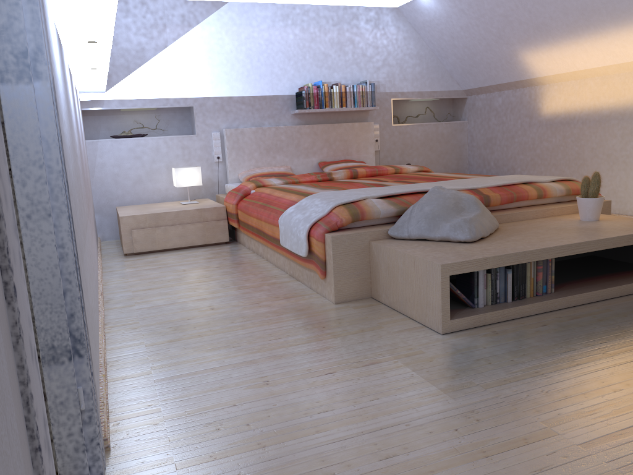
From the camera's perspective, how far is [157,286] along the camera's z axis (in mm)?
3408

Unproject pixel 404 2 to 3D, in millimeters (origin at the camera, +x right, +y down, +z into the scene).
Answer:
(936, -2500, 5827)

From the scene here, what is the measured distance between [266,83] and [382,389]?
4.34 m

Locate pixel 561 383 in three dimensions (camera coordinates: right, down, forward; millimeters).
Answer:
(814, 483, 1820)

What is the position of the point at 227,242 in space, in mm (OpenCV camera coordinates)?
(-772, 46, 4774)

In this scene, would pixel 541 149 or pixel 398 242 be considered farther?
pixel 541 149

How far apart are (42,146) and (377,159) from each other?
16.8ft

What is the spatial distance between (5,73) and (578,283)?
2.59 m

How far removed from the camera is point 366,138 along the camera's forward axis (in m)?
5.97

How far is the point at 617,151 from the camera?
470 cm

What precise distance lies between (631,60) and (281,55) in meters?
3.16

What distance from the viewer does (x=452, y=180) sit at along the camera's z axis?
3749 mm

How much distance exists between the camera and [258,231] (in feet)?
13.0

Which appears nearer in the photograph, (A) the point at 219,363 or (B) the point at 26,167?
(B) the point at 26,167

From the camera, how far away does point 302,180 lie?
4681 mm

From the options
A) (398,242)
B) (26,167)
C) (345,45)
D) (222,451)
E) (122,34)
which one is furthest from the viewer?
(345,45)

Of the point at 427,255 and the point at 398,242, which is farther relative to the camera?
the point at 398,242

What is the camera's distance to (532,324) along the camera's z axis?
7.79 feet

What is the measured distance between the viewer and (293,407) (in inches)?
69.3

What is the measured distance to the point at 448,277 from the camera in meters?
2.28

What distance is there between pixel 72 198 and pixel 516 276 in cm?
189

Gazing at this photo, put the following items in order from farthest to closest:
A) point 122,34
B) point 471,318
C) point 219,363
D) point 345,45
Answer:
point 345,45 > point 122,34 > point 471,318 > point 219,363

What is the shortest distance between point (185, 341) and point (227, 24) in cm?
391
